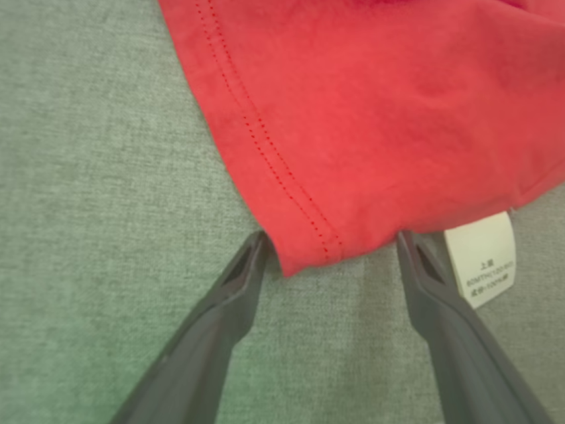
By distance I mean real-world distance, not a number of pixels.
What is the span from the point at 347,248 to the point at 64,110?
0.331 ft

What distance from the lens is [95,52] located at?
0.12 m

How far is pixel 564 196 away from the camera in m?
0.13

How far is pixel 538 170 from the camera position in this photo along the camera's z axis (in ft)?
0.42

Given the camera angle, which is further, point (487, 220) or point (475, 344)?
point (487, 220)

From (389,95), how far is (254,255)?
0.08 metres

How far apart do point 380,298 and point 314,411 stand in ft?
0.13

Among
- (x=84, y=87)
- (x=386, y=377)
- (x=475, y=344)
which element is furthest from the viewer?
(x=84, y=87)

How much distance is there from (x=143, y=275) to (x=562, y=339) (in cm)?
15.2

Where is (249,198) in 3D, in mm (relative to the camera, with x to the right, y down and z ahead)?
(-11, -5, 111)

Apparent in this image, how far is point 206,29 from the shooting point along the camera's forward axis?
0.13 m

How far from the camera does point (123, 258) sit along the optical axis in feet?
0.32

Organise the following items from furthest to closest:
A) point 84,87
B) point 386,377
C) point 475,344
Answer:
1. point 84,87
2. point 386,377
3. point 475,344

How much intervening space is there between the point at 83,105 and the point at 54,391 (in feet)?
0.28

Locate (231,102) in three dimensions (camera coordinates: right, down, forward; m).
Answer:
(-0.018, -0.040, 0.123)

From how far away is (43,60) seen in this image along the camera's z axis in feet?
0.39

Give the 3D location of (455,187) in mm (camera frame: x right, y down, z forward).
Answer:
(65, -9, 111)

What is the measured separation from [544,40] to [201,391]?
185 mm

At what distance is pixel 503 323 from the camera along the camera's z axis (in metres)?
0.10

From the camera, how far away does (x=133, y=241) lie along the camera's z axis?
0.10m

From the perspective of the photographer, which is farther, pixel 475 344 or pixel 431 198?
pixel 431 198

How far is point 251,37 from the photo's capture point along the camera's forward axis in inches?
5.19

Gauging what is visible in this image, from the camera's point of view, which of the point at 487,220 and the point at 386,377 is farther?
the point at 487,220
